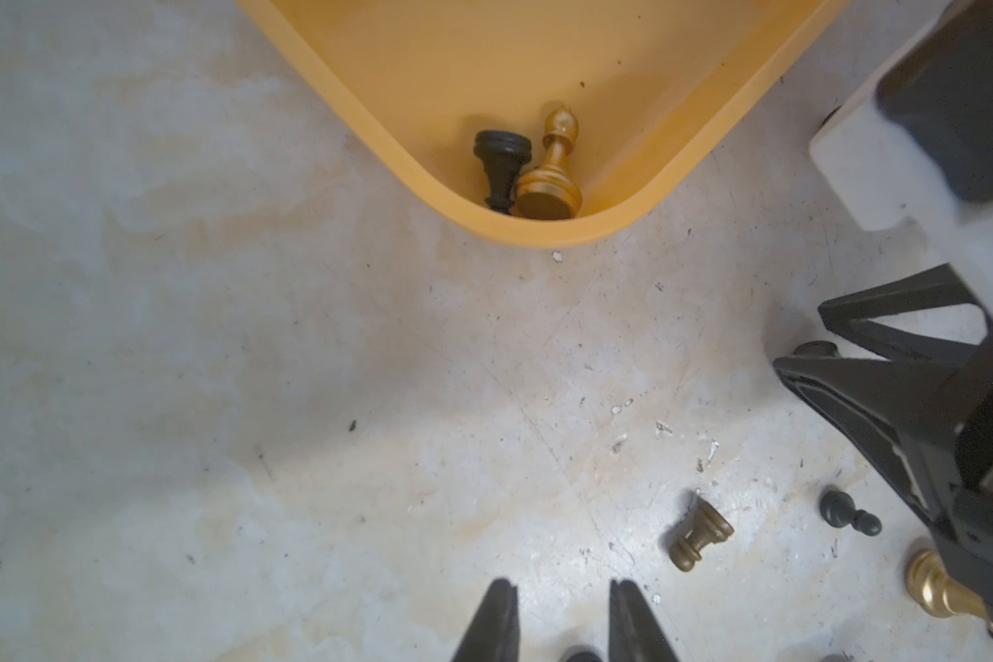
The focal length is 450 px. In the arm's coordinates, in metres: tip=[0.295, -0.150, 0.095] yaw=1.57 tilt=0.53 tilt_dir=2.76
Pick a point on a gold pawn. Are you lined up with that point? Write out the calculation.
Gold pawn: pixel (550, 177)
Going straight down, the gripper lands at: (501, 476)
Offset right in the picture ~ 0.014 m
Offset up in the picture ~ 0.102 m
Picture right, in the arm's axes = (cos(yaw), sin(yaw)) = (cos(1.57), sin(1.57)) = (0.001, 1.000)
Picture up, in the arm's axes = (-sin(yaw), cos(yaw)) = (-1.000, 0.001)
Move = offset right * picture right + offset up * picture up = 0.014 * (0.001, 1.000) + 0.102 * (-1.000, 0.001) = (-0.102, 0.014) m
New position = tip + move = (0.295, -0.150) + (-0.102, 0.014) = (0.193, -0.136) m
Length of the move = sqrt((-0.102)**2 + 0.014**2) = 0.103 m
Lined up (within 0.02 m)? 0.103 >= 0.02, so no
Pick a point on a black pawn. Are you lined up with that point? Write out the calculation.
Black pawn: pixel (502, 163)
Going straight down, the gripper lands at: (501, 476)
Offset right in the picture ~ -0.001 m
Offset up in the picture ~ 0.108 m
Picture right, in the arm's axes = (cos(yaw), sin(yaw)) = (cos(1.57), sin(1.57)) = (0.001, 1.000)
Picture up, in the arm's axes = (-sin(yaw), cos(yaw)) = (-1.000, 0.001)
Move = offset right * picture right + offset up * picture up = -0.001 * (0.001, 1.000) + 0.108 * (-1.000, 0.001) = (-0.108, -0.001) m
New position = tip + move = (0.295, -0.150) + (-0.108, -0.001) = (0.187, -0.151) m
Length of the move = sqrt((-0.108)**2 + (-0.001)**2) = 0.108 m
Lined up (within 0.02 m)? 0.108 >= 0.02, so no
